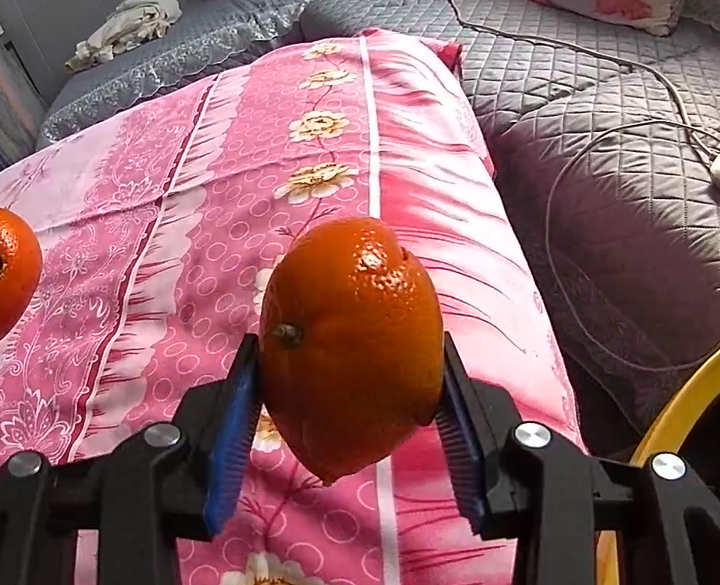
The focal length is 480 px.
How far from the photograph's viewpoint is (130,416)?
0.235 meters

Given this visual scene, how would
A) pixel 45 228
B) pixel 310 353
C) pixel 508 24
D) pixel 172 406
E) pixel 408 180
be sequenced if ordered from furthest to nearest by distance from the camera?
pixel 508 24, pixel 45 228, pixel 408 180, pixel 172 406, pixel 310 353

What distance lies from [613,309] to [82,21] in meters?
2.421

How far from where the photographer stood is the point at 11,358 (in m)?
0.305

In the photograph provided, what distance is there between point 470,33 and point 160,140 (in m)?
0.596

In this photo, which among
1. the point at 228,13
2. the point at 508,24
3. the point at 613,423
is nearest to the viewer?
the point at 613,423

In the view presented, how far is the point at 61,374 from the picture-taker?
0.277 meters

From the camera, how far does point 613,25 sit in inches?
26.77

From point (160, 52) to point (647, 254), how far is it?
1.436 metres

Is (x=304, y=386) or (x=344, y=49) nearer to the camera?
(x=304, y=386)

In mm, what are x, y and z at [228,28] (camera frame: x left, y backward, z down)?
(401, -1239, -789)

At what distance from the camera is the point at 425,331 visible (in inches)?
3.96

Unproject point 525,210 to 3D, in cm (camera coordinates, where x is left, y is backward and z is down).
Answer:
(-20.2, -54.9, -9.6)

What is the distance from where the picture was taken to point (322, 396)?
0.098m

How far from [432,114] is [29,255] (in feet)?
1.108

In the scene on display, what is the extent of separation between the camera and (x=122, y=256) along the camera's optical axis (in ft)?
1.123

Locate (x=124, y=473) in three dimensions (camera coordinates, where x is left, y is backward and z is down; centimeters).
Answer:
(3.9, -7.0, 3.2)

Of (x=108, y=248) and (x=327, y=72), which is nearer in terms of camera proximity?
(x=108, y=248)

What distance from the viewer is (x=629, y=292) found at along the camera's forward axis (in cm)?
43.6

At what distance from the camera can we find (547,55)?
62.7cm

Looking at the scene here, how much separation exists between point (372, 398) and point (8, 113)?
6.876ft

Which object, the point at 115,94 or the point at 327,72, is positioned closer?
the point at 327,72

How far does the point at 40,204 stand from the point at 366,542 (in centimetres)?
50.8
